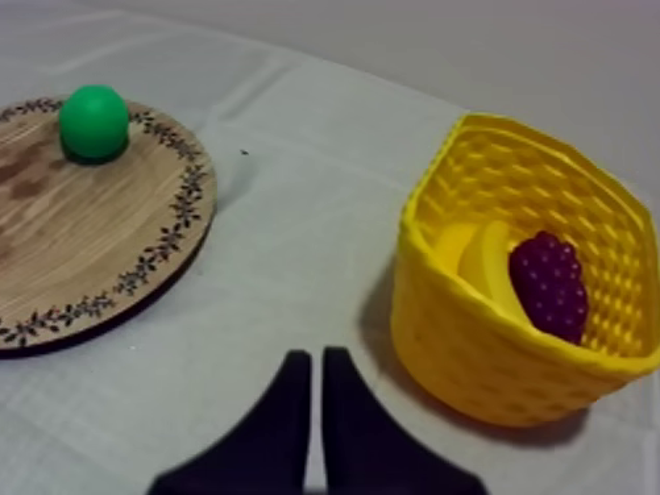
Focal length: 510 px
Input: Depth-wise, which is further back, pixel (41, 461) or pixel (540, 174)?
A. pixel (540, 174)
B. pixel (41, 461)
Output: A. pixel (540, 174)
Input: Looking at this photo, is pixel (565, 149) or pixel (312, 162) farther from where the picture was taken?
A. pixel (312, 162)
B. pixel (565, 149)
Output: A. pixel (312, 162)
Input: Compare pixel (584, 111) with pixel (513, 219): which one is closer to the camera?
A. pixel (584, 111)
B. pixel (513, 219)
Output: B. pixel (513, 219)
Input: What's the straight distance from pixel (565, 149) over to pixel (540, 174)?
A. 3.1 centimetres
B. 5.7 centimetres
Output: A. 3.1 centimetres
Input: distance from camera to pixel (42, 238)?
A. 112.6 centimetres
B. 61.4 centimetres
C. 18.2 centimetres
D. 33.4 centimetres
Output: D. 33.4 centimetres
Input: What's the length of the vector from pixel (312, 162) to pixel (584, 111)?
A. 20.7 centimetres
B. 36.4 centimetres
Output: B. 36.4 centimetres
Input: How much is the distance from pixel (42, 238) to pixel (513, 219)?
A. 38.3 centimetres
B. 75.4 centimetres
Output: A. 38.3 centimetres
